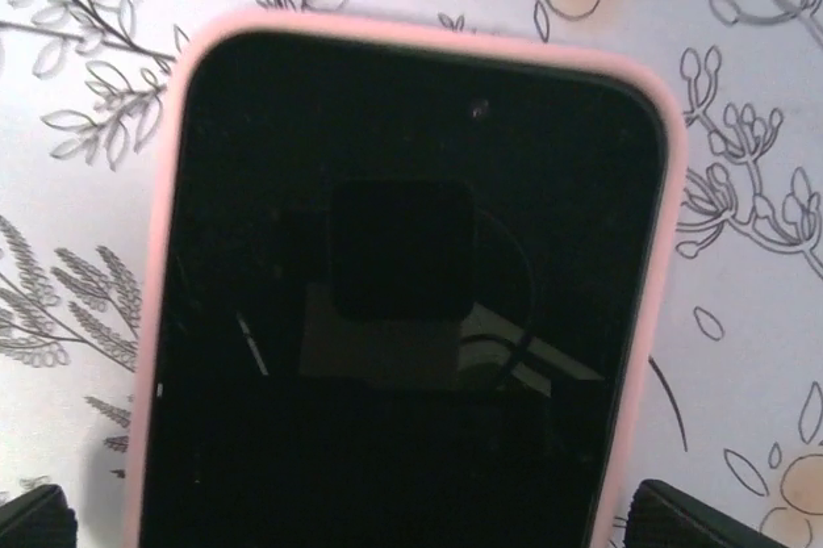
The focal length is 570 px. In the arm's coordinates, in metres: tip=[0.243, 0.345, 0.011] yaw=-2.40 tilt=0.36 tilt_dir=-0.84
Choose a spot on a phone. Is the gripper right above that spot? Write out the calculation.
Phone: pixel (421, 184)
Spot straight below the gripper: (355, 521)
Gap right in the image: about 0.011 m
Gap up in the image: about 0.055 m
Image right, in the arm's axes = (cos(yaw), sin(yaw)) = (cos(-2.40), sin(-2.40)) = (-0.737, -0.675)
Image up, in the arm's axes = (-sin(yaw), cos(yaw)) = (0.675, -0.737)
Move = gap right * image right + gap up * image up = 0.011 * (-0.737, -0.675) + 0.055 * (0.675, -0.737) = (0.029, -0.048) m
Goal = tip + move = (0.243, 0.345) + (0.029, -0.048) = (0.272, 0.297) m
Distance to move = sqrt(0.029^2 + (-0.048)^2) = 0.056 m
Lined up (within 0.02 m)? 0.056 >= 0.02, so no
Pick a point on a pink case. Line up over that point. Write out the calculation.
Pink case: pixel (359, 29)
Spot straight below the gripper: (355, 521)
Gap right in the image: about 0.002 m
Gap up in the image: about 0.077 m
Image right, in the arm's axes = (cos(yaw), sin(yaw)) = (cos(-2.40), sin(-2.40)) = (-0.737, -0.675)
Image up, in the arm's axes = (-sin(yaw), cos(yaw)) = (0.675, -0.737)
Move = gap right * image right + gap up * image up = 0.002 * (-0.737, -0.675) + 0.077 * (0.675, -0.737) = (0.051, -0.058) m
Goal = tip + move = (0.243, 0.345) + (0.051, -0.058) = (0.294, 0.287) m
Distance to move = sqrt(0.051^2 + (-0.058)^2) = 0.077 m
Lined up before moving (within 0.02 m)? 0.077 >= 0.02, so no
